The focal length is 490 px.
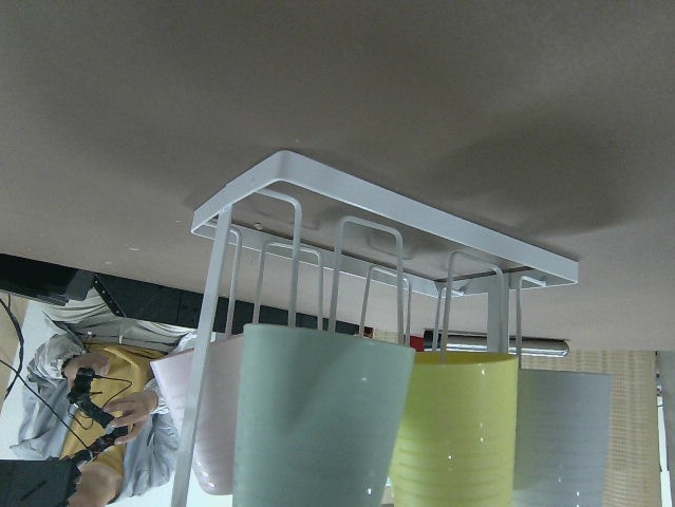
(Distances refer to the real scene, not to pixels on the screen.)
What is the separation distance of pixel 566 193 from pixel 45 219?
370 millimetres

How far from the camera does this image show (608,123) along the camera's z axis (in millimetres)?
171

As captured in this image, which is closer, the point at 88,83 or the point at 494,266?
the point at 88,83

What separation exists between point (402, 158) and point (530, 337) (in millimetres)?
567

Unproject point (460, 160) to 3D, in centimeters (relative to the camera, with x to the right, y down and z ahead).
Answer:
(5.2, -4.0, 21.1)

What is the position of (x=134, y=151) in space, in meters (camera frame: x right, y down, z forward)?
(-0.100, -0.050, 0.242)

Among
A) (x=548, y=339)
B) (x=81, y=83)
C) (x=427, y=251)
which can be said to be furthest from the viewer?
(x=548, y=339)

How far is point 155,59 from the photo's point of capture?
0.549 ft

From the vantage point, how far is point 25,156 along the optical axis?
26.5cm

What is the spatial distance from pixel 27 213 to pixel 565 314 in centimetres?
49.9

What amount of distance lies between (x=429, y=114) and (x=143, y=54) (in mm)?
101

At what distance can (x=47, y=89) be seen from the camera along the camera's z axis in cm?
19.4

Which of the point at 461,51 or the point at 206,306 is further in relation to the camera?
the point at 206,306

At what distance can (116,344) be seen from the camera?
154.6cm

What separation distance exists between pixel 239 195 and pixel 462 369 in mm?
137

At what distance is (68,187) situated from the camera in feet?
0.999

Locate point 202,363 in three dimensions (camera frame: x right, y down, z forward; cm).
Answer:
(-6.8, 5.6, 24.9)

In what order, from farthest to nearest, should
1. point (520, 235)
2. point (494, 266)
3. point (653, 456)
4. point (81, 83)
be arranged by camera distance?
point (653, 456)
point (494, 266)
point (520, 235)
point (81, 83)

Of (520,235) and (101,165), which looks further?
(520,235)

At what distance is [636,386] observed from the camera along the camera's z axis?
121.7 centimetres

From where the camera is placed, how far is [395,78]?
16.2 cm

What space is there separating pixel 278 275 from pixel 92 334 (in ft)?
4.286

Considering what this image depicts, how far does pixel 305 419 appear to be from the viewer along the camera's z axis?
18.1cm
